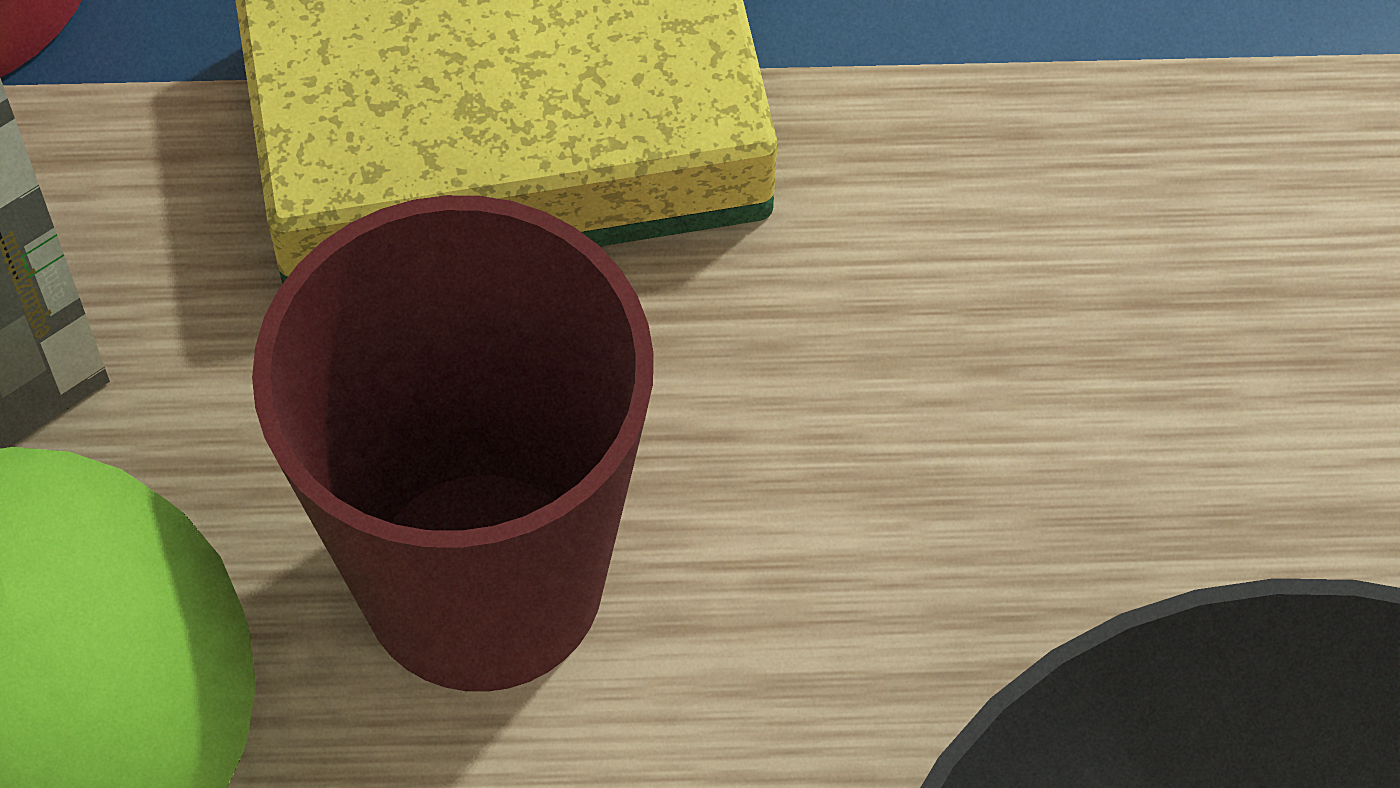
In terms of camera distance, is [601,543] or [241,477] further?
[241,477]

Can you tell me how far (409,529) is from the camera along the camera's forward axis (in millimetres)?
463

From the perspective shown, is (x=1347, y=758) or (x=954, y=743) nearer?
(x=954, y=743)

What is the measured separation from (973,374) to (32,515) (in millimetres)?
194

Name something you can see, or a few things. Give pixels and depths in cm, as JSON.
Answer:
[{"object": "cup", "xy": [460, 427], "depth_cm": 54.5}]

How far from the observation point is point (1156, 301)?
0.584m

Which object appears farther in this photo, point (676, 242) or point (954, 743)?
point (676, 242)

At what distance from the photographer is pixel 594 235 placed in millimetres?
583

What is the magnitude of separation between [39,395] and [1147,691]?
219 mm

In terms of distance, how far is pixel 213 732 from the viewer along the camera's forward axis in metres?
0.486

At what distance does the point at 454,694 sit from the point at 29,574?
9.9 cm

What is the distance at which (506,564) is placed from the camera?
474mm

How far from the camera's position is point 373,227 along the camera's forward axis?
1.606ft

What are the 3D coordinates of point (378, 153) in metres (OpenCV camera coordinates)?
(-0.063, -0.047, 0.566)

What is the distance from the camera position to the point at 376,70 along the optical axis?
22.63 inches

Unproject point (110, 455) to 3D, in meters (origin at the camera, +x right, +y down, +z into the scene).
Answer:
(-0.116, 0.012, 0.565)

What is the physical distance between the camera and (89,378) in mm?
566

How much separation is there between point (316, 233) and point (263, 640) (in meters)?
0.080
